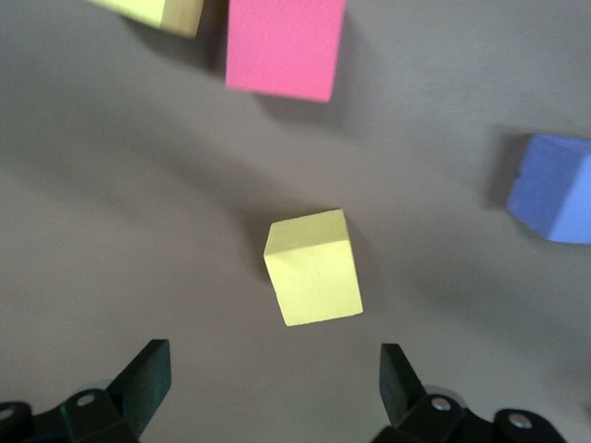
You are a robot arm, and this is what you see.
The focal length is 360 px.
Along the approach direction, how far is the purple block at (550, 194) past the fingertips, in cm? 8.2 centimetres
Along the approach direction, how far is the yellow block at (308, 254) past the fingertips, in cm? 8.2 centimetres
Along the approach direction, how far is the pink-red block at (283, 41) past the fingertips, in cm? 4.1 centimetres
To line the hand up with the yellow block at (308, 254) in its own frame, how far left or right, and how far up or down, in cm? Right 1.7 centimetres, up 3.6 centimetres
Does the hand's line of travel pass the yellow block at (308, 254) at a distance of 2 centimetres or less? No
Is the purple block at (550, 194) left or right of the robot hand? Right
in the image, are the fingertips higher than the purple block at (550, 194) No
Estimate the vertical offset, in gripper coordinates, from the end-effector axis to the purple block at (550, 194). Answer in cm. Up 7.6 centimetres
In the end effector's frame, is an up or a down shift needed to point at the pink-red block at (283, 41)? Up
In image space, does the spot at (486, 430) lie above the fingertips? No
